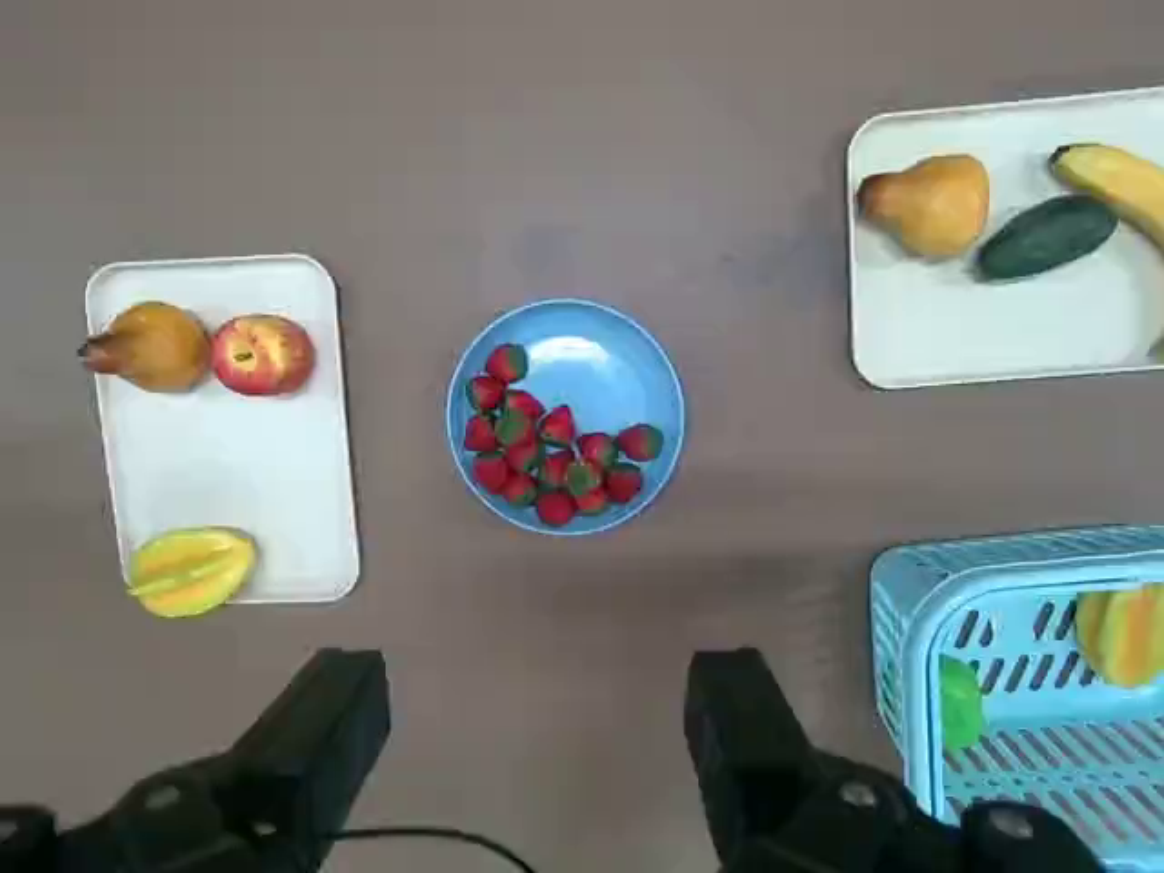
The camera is 24 in above the table.
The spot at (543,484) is 1 in above the table.
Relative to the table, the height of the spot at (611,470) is 1 in.
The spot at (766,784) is 20 in above the table.
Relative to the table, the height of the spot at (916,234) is 2 in.
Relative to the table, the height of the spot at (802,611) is 0 in.
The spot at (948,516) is 0 in above the table.
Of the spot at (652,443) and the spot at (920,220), the spot at (652,443) is lower.
